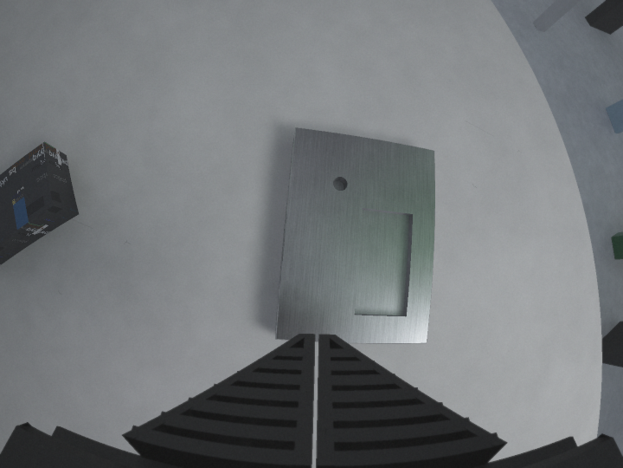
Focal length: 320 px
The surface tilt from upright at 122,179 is 90 deg.
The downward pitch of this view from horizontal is 80 deg.
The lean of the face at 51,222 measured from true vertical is 0 deg.
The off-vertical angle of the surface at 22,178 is 90 deg.
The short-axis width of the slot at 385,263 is 3 centimeters.
